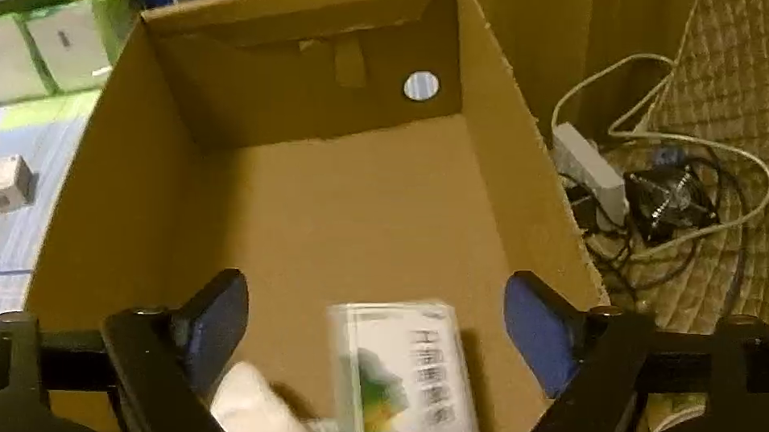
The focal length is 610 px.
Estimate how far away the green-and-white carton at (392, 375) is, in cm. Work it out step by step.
True size ≈ 6.4 cm
Edge pixels: (333, 381), (467, 369)
Apparent size = sqrt((467 - 333)^2 + (381 - 369)^2) = 135 px
Depth = focal length * true size / apparent size = 610 * 6.4 / 135 = 28.9 cm
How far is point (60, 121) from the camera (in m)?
0.514
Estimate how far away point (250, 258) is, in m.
0.375
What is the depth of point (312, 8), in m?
0.374
